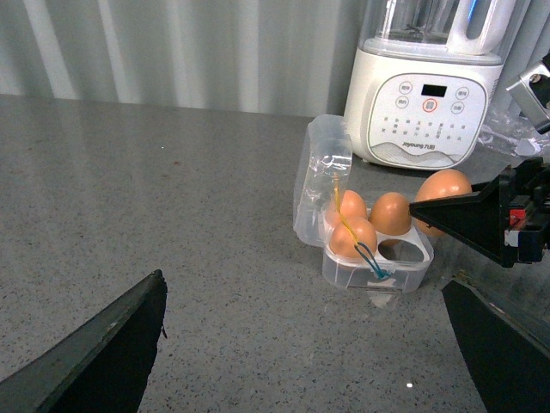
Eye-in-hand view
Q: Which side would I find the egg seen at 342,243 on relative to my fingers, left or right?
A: right
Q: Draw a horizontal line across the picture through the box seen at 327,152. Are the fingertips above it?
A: no
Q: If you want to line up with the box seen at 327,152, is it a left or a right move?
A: right
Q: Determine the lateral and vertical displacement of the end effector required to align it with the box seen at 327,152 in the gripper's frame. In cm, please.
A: 3.6cm right, 3.2cm down
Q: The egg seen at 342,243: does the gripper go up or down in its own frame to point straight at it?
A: down
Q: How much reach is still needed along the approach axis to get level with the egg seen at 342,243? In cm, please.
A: approximately 17.0cm
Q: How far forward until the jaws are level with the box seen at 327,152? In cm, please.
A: approximately 19.5cm
